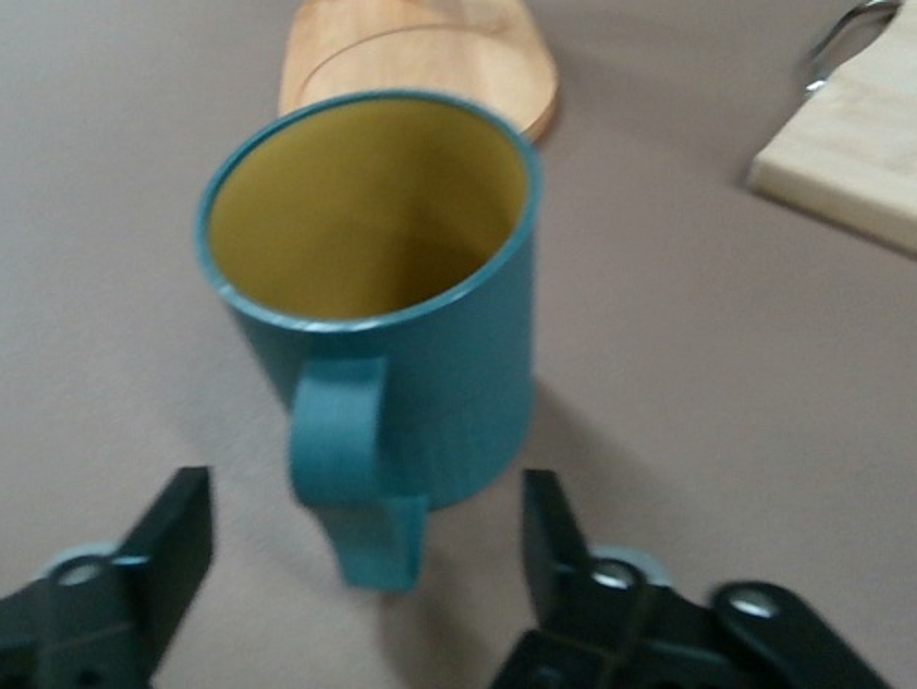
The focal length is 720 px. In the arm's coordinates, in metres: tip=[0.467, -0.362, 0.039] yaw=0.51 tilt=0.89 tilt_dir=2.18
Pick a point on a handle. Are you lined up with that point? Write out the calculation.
Handle: pixel (359, 478)
Spot straight below the gripper: (366, 524)
Gap right in the picture ≈ 0.004 m
Gap up in the picture ≈ -0.005 m, after correcting for the viewing angle (in raw pixels, the point is above the landing spot)
Picture right, in the arm's axes = (cos(yaw), sin(yaw)) = (cos(0.51), sin(0.51)) = (0.873, 0.488)
Picture up, in the arm's axes = (-sin(yaw), cos(yaw)) = (-0.488, 0.873)
Move = gap right × picture right + gap up × picture up = 0.004 × (0.873, 0.488) + (-0.005) × (-0.488, 0.873) = (0.006, -0.002) m
Target = tip + move = (0.467, -0.362) + (0.006, -0.002) = (0.473, -0.364) m
Distance to move = √(0.006² + (-0.002)²) = 0.006 m
Lined up (within 0.02 m)? 0.006 < 0.02, so yes
